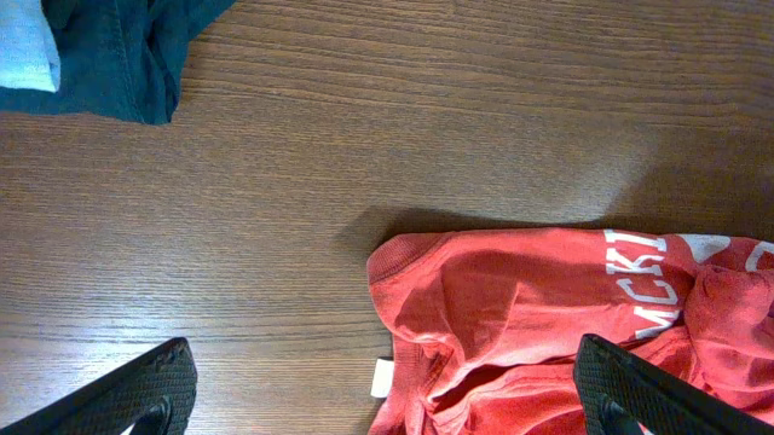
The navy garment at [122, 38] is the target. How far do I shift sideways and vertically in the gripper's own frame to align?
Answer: Left by 11.6 centimeters, up by 6.8 centimeters.
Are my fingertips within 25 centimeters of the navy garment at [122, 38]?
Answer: Yes.
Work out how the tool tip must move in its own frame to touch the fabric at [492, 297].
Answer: Right by 6.4 centimeters, down by 7.7 centimeters, forward by 12.4 centimeters.
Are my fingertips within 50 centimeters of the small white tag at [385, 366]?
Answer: Yes.
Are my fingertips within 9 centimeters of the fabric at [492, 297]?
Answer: No.
